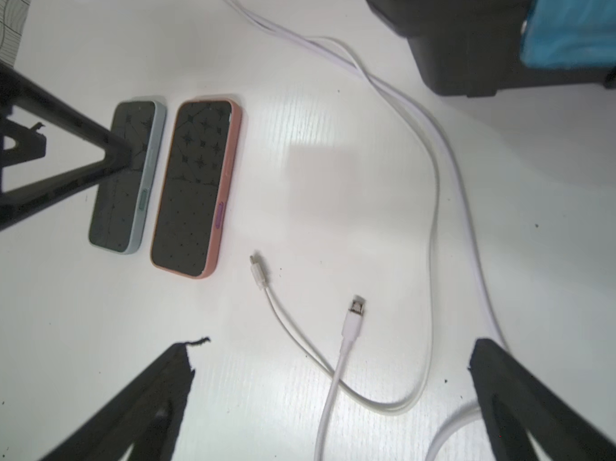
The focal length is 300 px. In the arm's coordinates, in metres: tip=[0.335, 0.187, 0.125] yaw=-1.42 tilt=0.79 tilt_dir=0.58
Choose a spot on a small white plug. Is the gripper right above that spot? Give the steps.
Small white plug: at (259, 270)
Where the gripper would land: (397, 314)
Offset right in the image ≈ -0.106 m
Offset up in the image ≈ 0.026 m
Image right, in the arm's axes = (cos(yaw), sin(yaw)) = (cos(-1.42), sin(-1.42)) = (0.150, -0.989)
Image up, in the arm's axes = (-sin(yaw), cos(yaw)) = (0.989, 0.150)
Move = offset right × image right + offset up × image up = -0.106 × (0.150, -0.989) + 0.026 × (0.989, 0.150) = (0.010, 0.109) m
Target = tip + move = (0.335, 0.187) + (0.010, 0.109) = (0.345, 0.296) m
Distance to move = √(0.010² + 0.109²) = 0.109 m
Lined up (within 0.02 m)? 0.109 ≥ 0.02, so no
